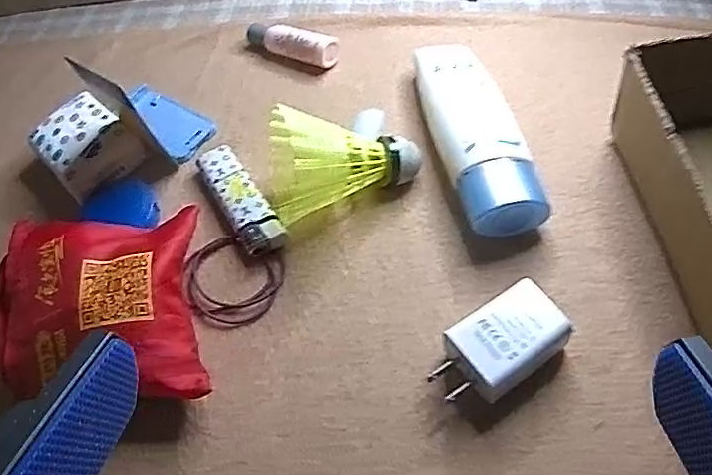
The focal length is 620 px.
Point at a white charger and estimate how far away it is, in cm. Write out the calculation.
Pixel: (505, 342)
Opposite edges: (459, 375), (553, 302)
Span in pixels = sqrt((553 - 459)^2 + (375 - 302)^2) = 119 px
Actual span: about 5.2 cm
Depth = focal length * actual span / span in pixels = 620 * 5.2 / 119 = 27.1 cm
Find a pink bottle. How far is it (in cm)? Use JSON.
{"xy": [295, 45], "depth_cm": 41.0}
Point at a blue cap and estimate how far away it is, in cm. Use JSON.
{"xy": [503, 197], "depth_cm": 29.4}
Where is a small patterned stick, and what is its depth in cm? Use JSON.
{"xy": [240, 198], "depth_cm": 33.0}
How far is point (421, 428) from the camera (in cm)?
24.9
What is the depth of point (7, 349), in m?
0.25
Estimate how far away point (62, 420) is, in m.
0.08
